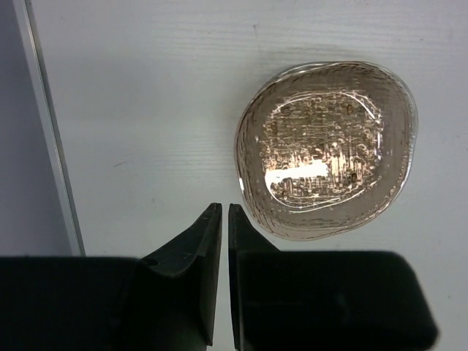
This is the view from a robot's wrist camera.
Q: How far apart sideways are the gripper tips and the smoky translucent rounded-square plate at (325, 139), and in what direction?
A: 8.4 centimetres to the right.
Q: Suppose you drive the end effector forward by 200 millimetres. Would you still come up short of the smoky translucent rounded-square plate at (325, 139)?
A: No.
